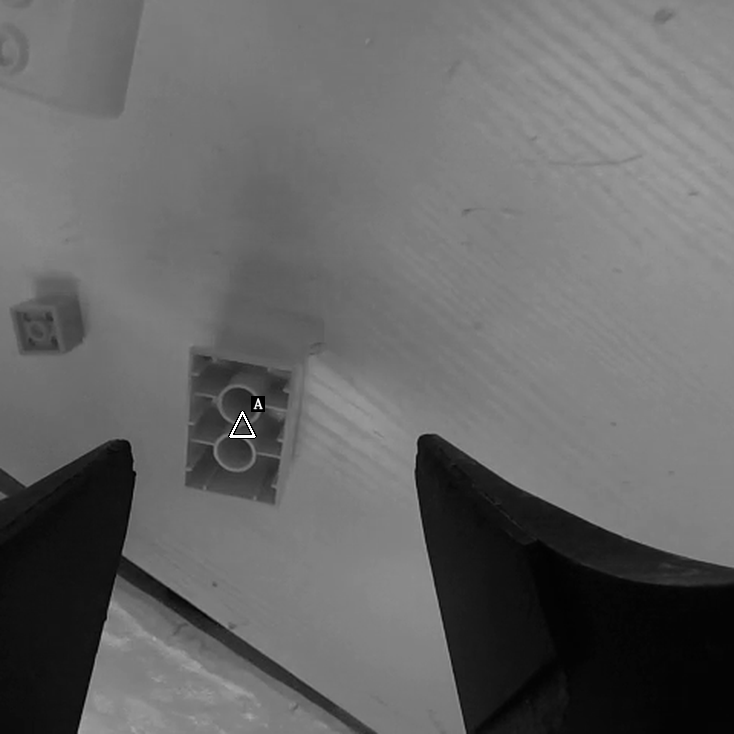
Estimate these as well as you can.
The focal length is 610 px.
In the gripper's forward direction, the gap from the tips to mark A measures 2.2 cm.
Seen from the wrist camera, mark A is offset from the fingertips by 1.0 cm to the left.
